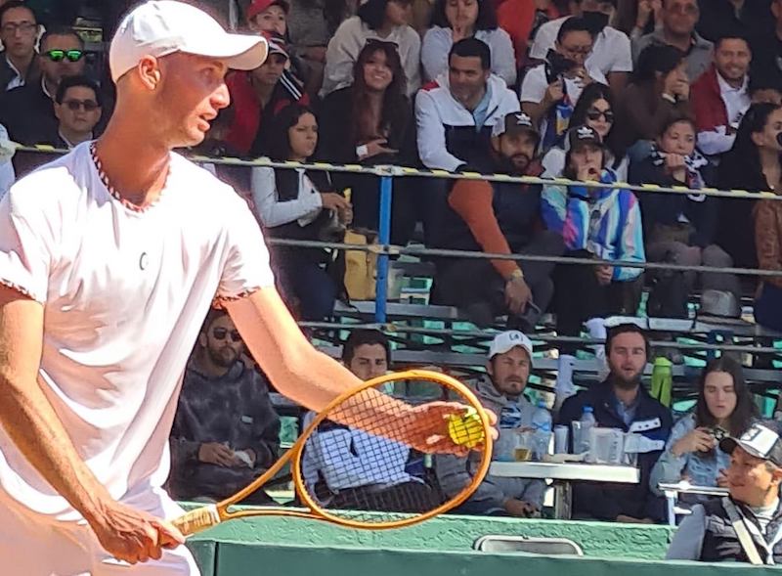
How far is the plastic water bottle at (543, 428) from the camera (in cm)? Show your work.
Edges: (542, 403), (543, 459)
True span ≈ 22.3 cm
Apparent span = √((543 - 542)² + (459 - 403)²) = 56 px
Focal length ≈ 1810 px
Depth = focal length × true span / apparent span = 1810 × 22.3 / 56 = 720.8 cm
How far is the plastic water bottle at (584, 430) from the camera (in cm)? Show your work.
Edges: (589, 406), (575, 453)
True span ≈ 19.7 cm
Apparent span = √((589 - 575)² + (453 - 406)²) = 49 px
Depth = focal length × true span / apparent span = 1810 × 19.7 / 49 = 727.7 cm
